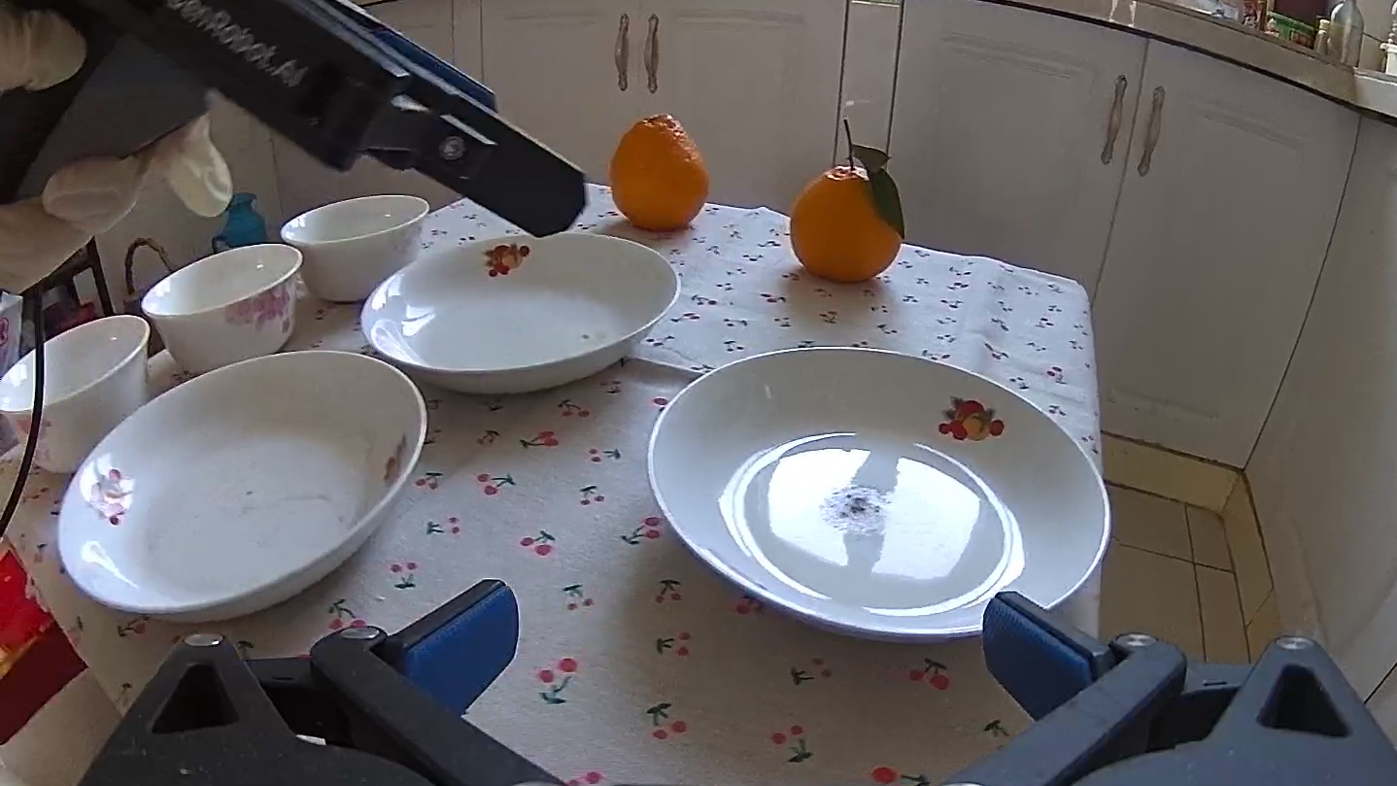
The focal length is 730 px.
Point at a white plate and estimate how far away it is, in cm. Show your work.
Position in the image: (871, 493)
Edge pixels: (651, 441), (1105, 545)
Size in the image = sqrt((1105 - 651)^2 + (545 - 441)^2) = 466 px
Real size: about 17.8 cm
Distance from the camera = focal length * real size / size in the image = 730 * 17.8 / 466 = 27.9 cm
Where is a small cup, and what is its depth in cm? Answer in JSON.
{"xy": [358, 242], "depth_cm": 40.2}
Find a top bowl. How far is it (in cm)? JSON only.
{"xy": [229, 308], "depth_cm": 32.1}
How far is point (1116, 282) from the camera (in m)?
1.065
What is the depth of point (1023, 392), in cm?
40.2
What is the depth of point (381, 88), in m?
0.107
